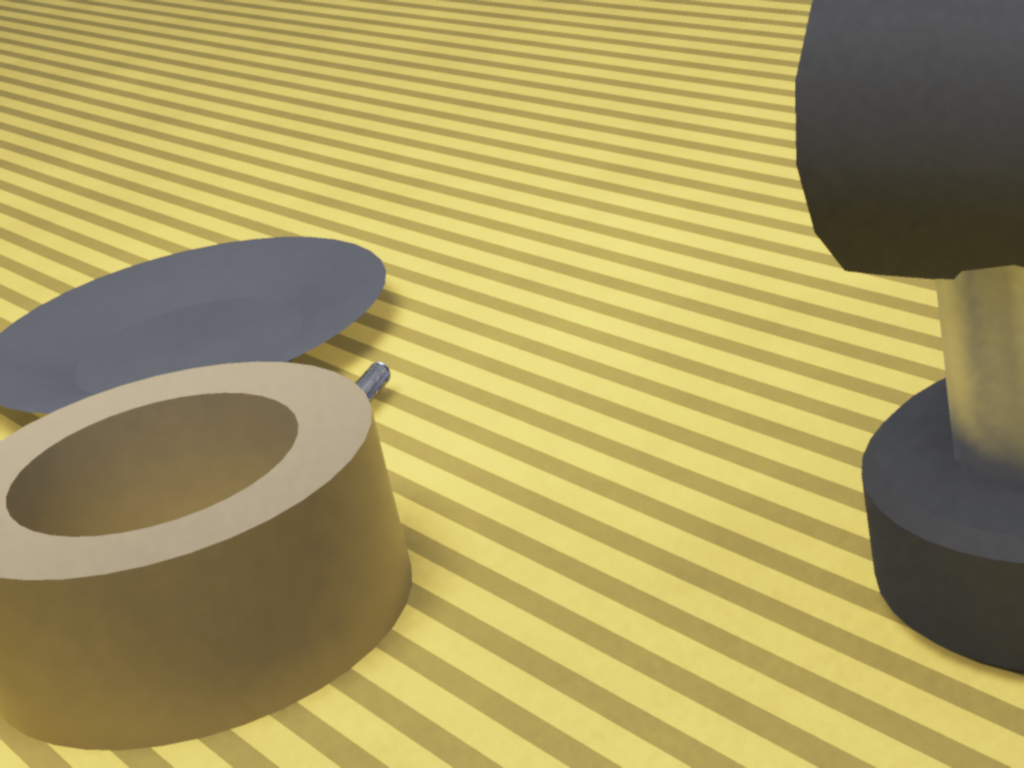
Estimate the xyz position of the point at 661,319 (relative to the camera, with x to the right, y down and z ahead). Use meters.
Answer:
(0.050, -0.021, 0.612)

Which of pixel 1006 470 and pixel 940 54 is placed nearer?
pixel 940 54

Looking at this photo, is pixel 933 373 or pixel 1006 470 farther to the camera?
pixel 933 373

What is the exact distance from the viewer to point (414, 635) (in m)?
0.46

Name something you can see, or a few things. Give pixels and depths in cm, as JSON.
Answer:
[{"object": "plate", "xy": [186, 317], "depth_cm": 69.2}]

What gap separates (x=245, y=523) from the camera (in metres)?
0.43

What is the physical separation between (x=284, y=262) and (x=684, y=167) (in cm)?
16.8

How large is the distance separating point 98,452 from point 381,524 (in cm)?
9.1

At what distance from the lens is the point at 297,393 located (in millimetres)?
492

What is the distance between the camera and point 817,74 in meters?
0.38

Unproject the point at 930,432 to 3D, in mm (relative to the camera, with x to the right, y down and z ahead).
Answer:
(98, 11, 431)

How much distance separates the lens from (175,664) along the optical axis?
0.43 m

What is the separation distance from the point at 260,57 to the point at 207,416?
0.61 metres

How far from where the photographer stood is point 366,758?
1.370ft

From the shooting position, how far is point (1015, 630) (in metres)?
0.39

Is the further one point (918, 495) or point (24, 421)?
point (24, 421)

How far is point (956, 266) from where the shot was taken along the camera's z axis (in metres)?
0.38

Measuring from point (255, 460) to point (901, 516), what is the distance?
188mm
